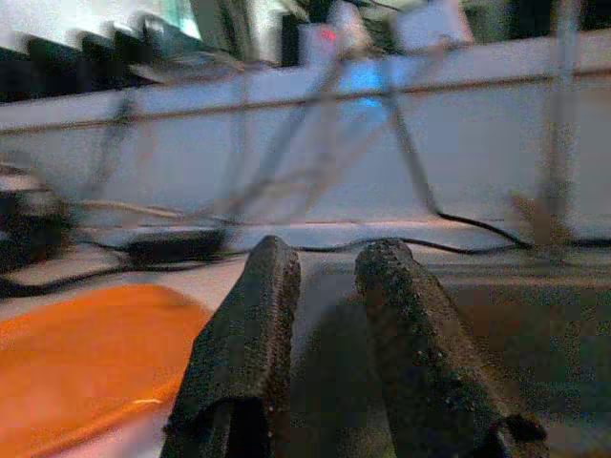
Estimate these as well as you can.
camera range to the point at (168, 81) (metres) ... 0.496
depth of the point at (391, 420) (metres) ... 0.073
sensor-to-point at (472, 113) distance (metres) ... 0.436
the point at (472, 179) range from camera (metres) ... 0.454
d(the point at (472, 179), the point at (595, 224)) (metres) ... 0.147
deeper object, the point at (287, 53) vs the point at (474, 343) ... point at (287, 53)
